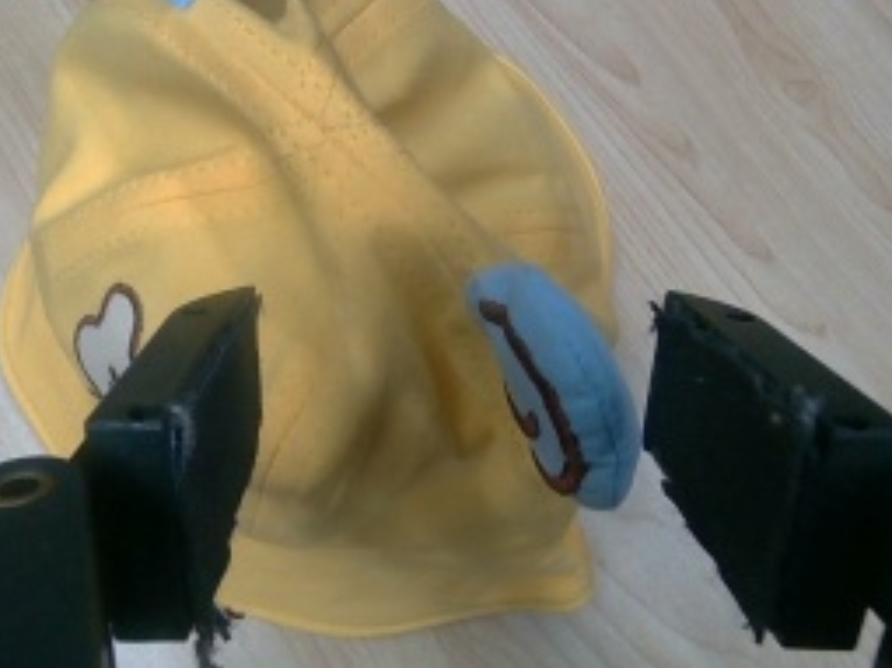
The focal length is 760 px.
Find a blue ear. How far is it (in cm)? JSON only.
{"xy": [564, 379], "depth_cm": 11.3}
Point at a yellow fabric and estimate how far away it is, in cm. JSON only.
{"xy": [302, 148], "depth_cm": 12.8}
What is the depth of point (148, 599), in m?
0.076
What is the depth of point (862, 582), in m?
0.073
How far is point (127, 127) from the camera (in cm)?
17.8
